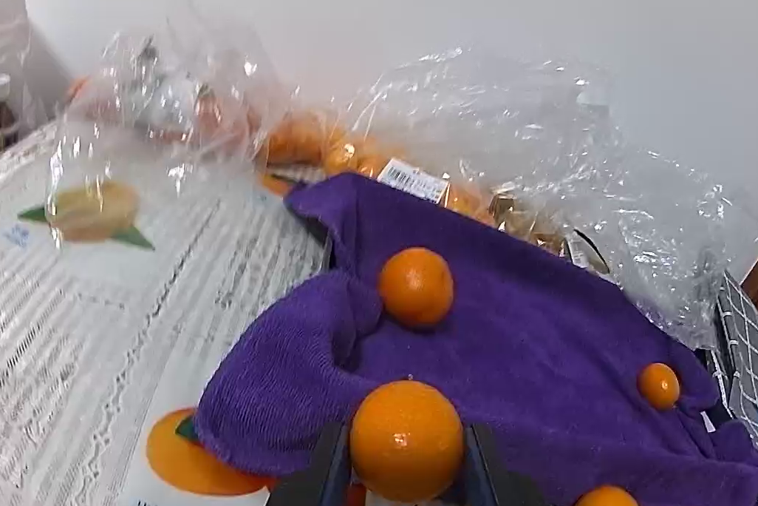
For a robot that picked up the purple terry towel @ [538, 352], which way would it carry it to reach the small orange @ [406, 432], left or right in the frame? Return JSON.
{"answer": "left"}
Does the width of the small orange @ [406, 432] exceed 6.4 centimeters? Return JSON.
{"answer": false}
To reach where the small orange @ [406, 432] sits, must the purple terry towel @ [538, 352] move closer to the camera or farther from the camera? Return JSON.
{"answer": "closer"}
